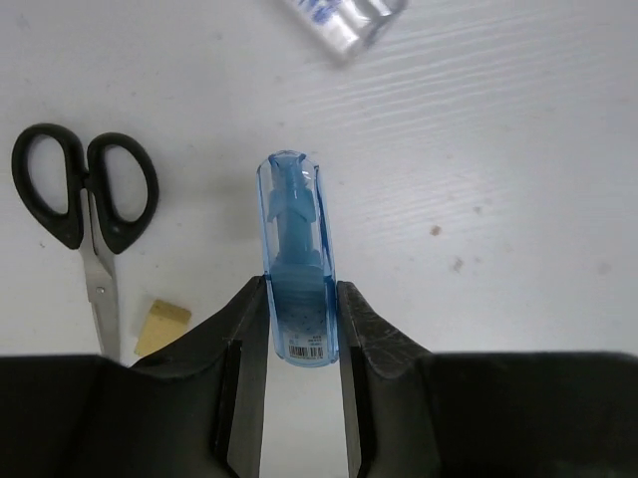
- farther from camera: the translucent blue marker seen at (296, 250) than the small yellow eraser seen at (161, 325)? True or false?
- false
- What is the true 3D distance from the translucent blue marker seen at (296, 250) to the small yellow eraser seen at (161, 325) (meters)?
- 0.124 m
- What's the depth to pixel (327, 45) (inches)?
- 6.6 in
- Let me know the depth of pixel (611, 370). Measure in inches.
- 1.3 in
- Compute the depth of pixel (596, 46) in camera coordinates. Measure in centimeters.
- 17.3 cm
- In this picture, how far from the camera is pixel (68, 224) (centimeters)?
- 19.1 cm
